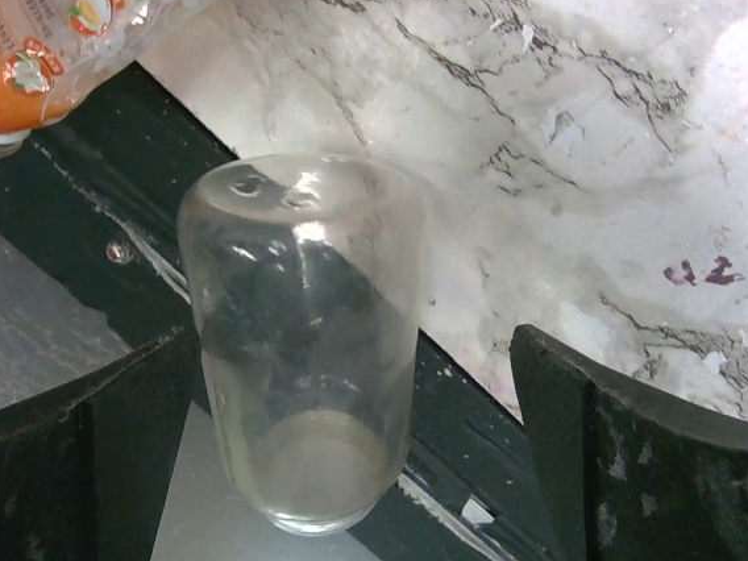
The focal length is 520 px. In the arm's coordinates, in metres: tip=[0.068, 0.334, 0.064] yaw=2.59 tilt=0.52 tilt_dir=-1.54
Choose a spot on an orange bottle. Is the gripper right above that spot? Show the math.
Orange bottle: pixel (48, 23)
Spot straight below the gripper: (381, 302)
Error right in the image: about -0.086 m
Error up in the image: about 0.084 m
Image right, in the arm's axes = (cos(yaw), sin(yaw)) = (cos(2.59), sin(2.59)) = (-0.852, 0.524)
Image up, in the arm's axes = (-sin(yaw), cos(yaw)) = (-0.524, -0.852)
Move = error right * image right + error up * image up = -0.086 * (-0.852, 0.524) + 0.084 * (-0.524, -0.852) = (0.029, -0.117) m
New position = tip + move = (0.068, 0.334) + (0.029, -0.117) = (0.097, 0.217) m
Distance to move = sqrt(0.029^2 + (-0.117)^2) = 0.121 m
Lined up (within 0.02 m)? 0.121 >= 0.02, so no
